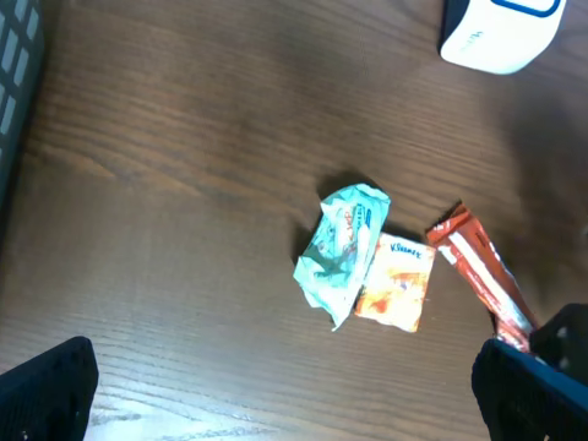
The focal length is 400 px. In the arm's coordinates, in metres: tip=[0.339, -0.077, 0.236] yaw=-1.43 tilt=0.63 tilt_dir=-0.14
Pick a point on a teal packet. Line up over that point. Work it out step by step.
Teal packet: at (343, 250)
Where the gripper would land: (222, 304)
Offset right in the picture ≈ 0.092 m
Offset up in the picture ≈ 0.045 m
Picture right, in the arm's axes = (cos(yaw), sin(yaw)) = (cos(-1.43), sin(-1.43)) = (0.140, -0.990)
Picture up, in the arm's axes = (-sin(yaw), cos(yaw)) = (0.990, 0.140)
Move = offset right × picture right + offset up × picture up = 0.092 × (0.140, -0.990) + 0.045 × (0.990, 0.140) = (0.057, -0.085) m
Target = tip + move = (0.339, -0.077) + (0.057, -0.085) = (0.396, -0.162) m
Length of the move = √(0.057² + (-0.085)²) = 0.102 m
Lined up to begin with (within 0.02 m)? 0.102 ≥ 0.02, so no
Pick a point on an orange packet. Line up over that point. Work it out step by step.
Orange packet: at (396, 284)
Where the gripper would land: (222, 304)
Offset right in the picture ≈ 0.139 m
Offset up in the picture ≈ 0.017 m
Picture right, in the arm's axes = (cos(yaw), sin(yaw)) = (cos(-1.43), sin(-1.43)) = (0.140, -0.990)
Picture up, in the arm's axes = (-sin(yaw), cos(yaw)) = (0.990, 0.140)
Move = offset right × picture right + offset up × picture up = 0.139 × (0.140, -0.990) + 0.017 × (0.990, 0.140) = (0.036, -0.135) m
Target = tip + move = (0.339, -0.077) + (0.036, -0.135) = (0.375, -0.212) m
Length of the move = √(0.036² + (-0.135)²) = 0.140 m
Lined up to begin with (within 0.02 m)? 0.140 ≥ 0.02, so no
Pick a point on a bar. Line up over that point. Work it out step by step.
Bar: at (480, 270)
Where the gripper would land: (222, 304)
Offset right in the picture ≈ 0.229 m
Offset up in the picture ≈ 0.030 m
Picture right, in the arm's axes = (cos(yaw), sin(yaw)) = (cos(-1.43), sin(-1.43)) = (0.140, -0.990)
Picture up, in the arm's axes = (-sin(yaw), cos(yaw)) = (0.990, 0.140)
Move = offset right × picture right + offset up × picture up = 0.229 × (0.140, -0.990) + 0.030 × (0.990, 0.140) = (0.062, -0.223) m
Target = tip + move = (0.339, -0.077) + (0.062, -0.223) = (0.401, -0.300) m
Length of the move = √(0.062² + (-0.223)²) = 0.231 m
Lined up to begin with (within 0.02 m)? 0.231 ≥ 0.02, so no
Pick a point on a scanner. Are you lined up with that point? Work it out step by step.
Scanner: at (500, 30)
Where the gripper would land: (222, 304)
Offset right in the picture ≈ 0.228 m
Offset up in the picture ≈ 0.236 m
Picture right, in the arm's axes = (cos(yaw), sin(yaw)) = (cos(-1.43), sin(-1.43)) = (0.140, -0.990)
Picture up, in the arm's axes = (-sin(yaw), cos(yaw)) = (0.990, 0.140)
Move = offset right × picture right + offset up × picture up = 0.228 × (0.140, -0.990) + 0.236 × (0.990, 0.140) = (0.266, -0.193) m
Target = tip + move = (0.339, -0.077) + (0.266, -0.193) = (0.605, -0.270) m
Length of the move = √(0.266² + (-0.193)²) = 0.329 m
Lined up (within 0.02 m)? 0.329 ≥ 0.02, so no
